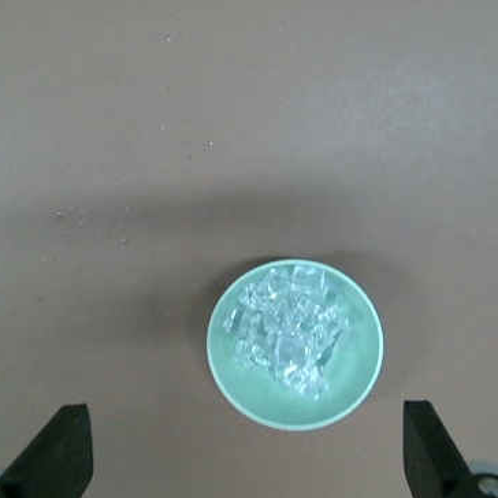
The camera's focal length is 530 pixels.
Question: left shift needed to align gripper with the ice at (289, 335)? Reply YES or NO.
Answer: NO

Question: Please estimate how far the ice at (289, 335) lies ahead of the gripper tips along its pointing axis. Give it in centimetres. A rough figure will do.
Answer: 26

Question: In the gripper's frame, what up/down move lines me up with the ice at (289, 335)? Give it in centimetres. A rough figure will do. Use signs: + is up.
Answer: -6

